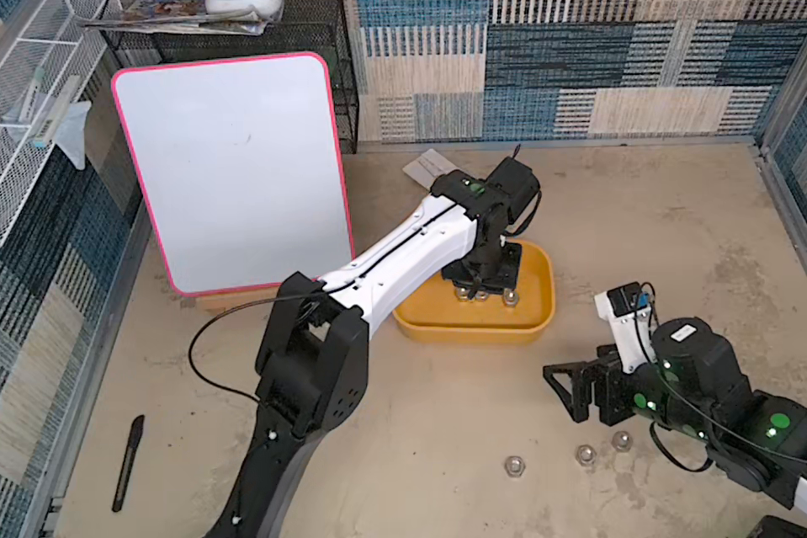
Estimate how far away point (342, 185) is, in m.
0.915
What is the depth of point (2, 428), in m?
0.822
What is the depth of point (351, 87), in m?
1.145
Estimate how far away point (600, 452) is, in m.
0.868
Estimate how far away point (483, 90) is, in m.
1.176
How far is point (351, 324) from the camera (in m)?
0.550
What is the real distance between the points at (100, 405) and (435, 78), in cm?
74.4
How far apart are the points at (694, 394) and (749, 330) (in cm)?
44.7
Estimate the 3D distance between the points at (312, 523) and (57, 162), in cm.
53.9
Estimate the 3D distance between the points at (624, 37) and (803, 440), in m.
0.734
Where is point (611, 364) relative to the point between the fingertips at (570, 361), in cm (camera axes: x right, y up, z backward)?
2.3, 2.1, 10.1
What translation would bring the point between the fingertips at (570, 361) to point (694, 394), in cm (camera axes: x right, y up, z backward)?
7.8, 1.5, 19.0
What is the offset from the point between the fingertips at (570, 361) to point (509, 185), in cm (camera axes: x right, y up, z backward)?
-7.9, 21.7, 2.8
